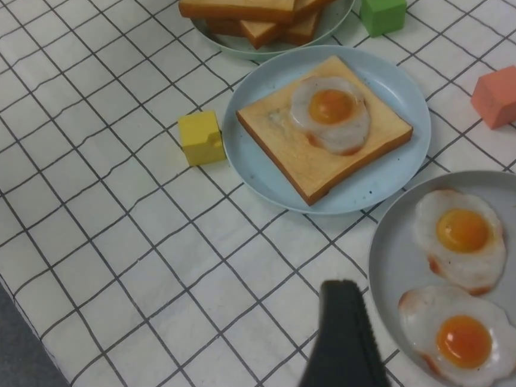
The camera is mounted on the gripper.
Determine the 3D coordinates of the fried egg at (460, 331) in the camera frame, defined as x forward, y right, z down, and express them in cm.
(39.8, 15.8, 10.4)

